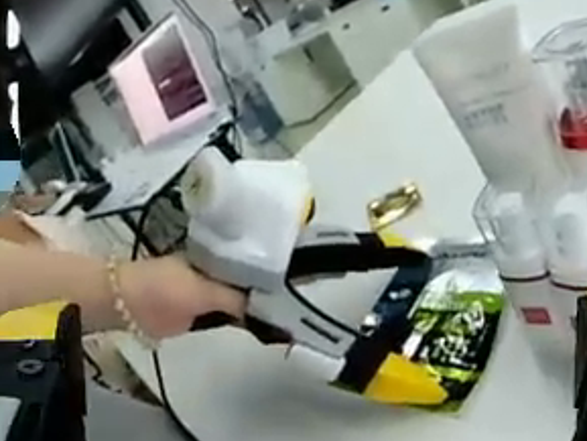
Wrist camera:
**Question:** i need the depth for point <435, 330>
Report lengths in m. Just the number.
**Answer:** 0.30

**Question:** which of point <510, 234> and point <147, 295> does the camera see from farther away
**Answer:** point <147, 295>

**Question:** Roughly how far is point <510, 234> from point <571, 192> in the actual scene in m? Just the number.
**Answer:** 0.03

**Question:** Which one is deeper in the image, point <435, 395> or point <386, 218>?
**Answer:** point <386, 218>

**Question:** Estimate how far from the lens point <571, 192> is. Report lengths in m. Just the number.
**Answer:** 0.15

